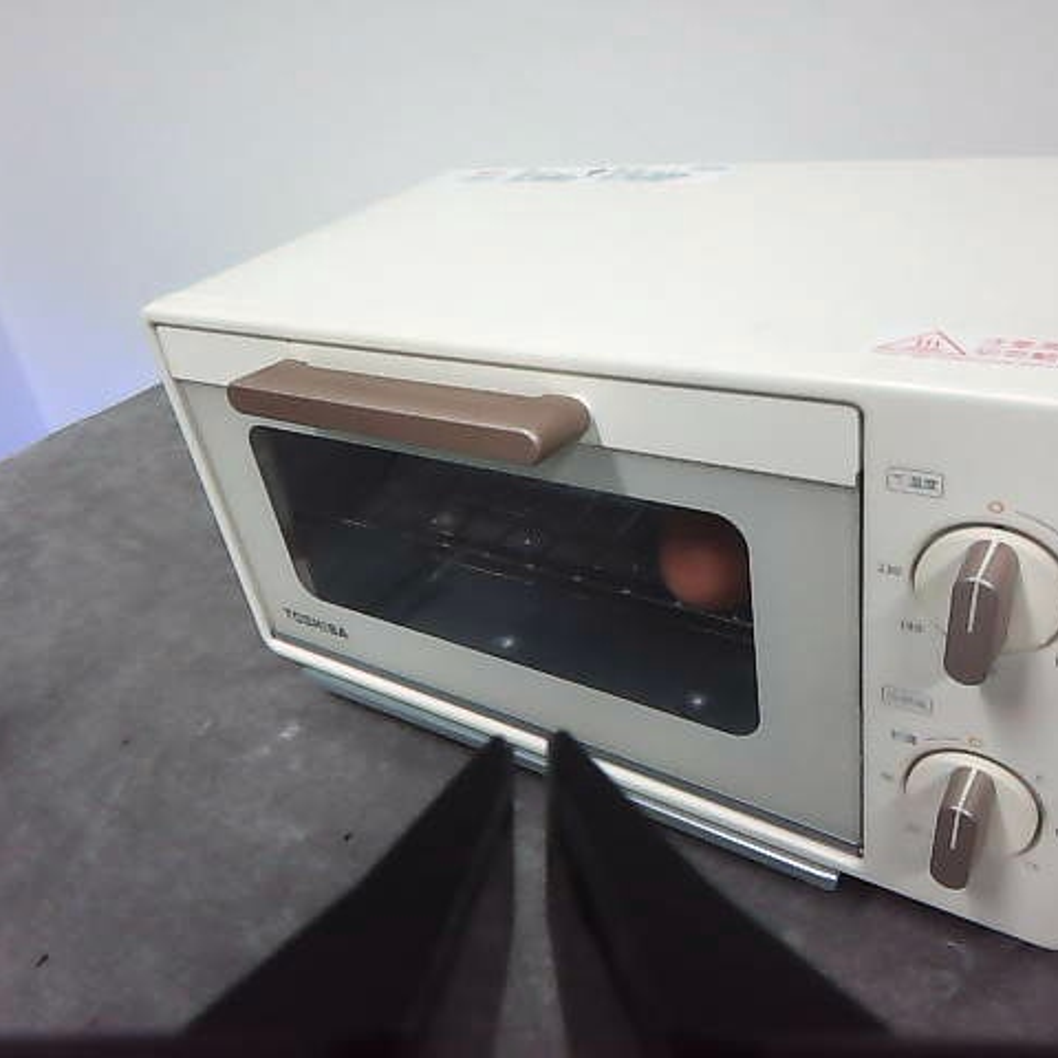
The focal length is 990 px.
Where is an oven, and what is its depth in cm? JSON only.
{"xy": [684, 285], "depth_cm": 31.8}
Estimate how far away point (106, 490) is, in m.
0.76
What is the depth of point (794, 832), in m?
0.34
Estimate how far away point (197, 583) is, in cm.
61.6
